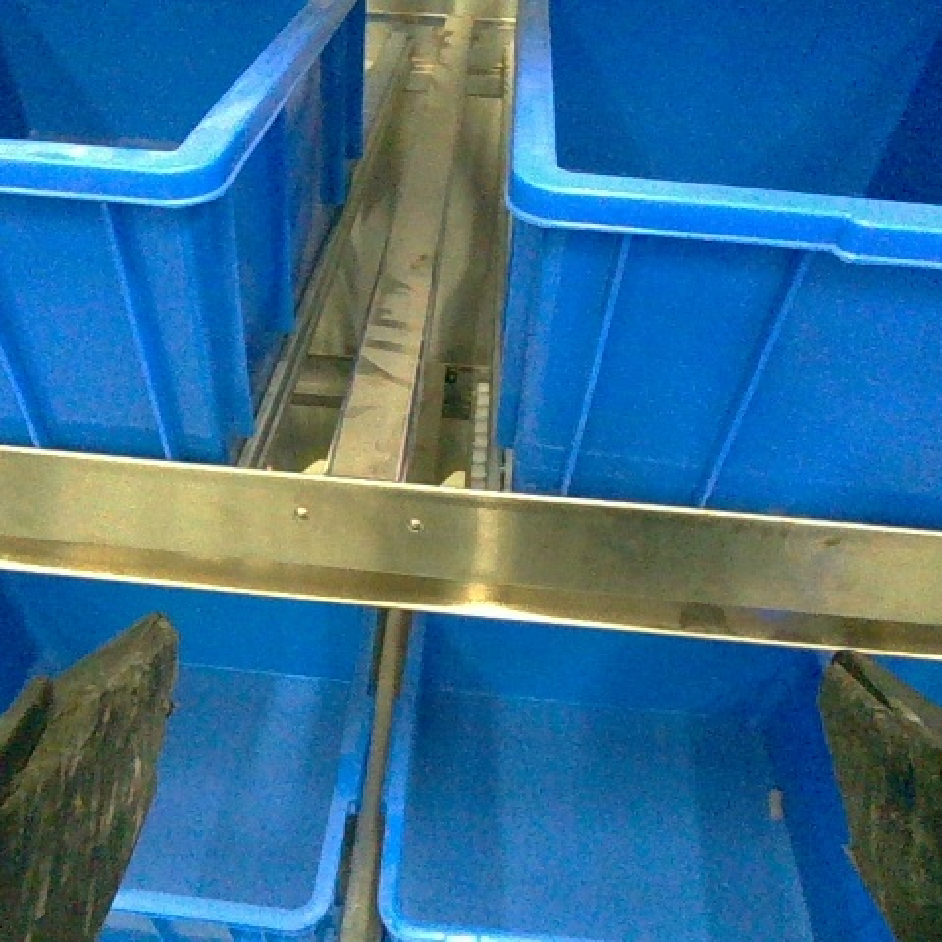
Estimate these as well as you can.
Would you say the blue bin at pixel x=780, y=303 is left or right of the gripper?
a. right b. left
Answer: a.
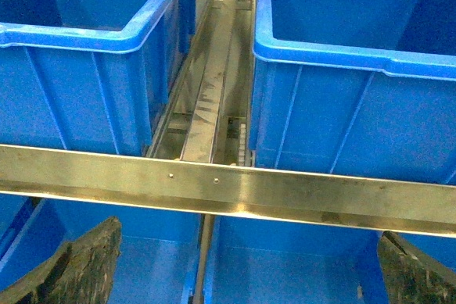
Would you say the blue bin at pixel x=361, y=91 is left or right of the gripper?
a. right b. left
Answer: a.
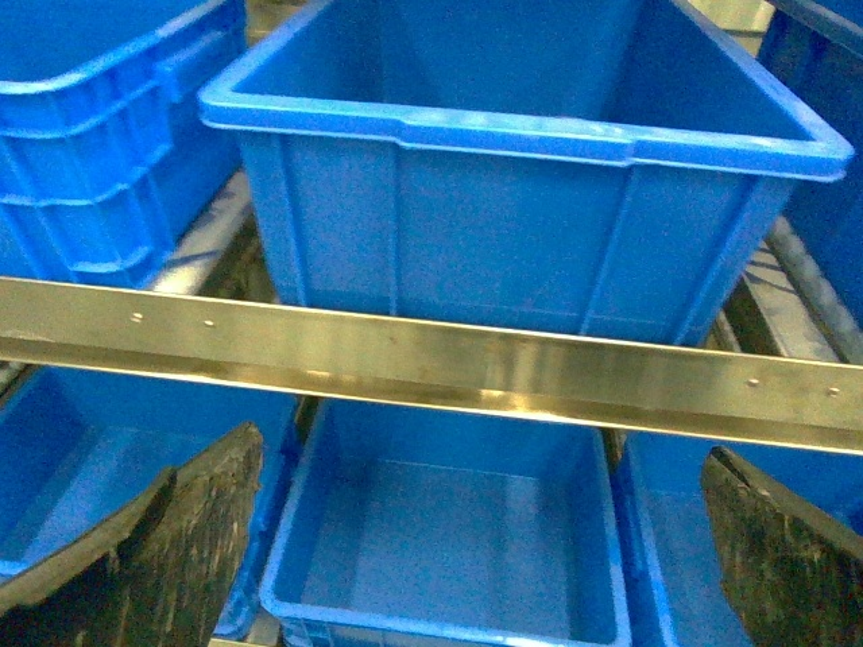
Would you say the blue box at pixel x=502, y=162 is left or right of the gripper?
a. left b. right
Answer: b.
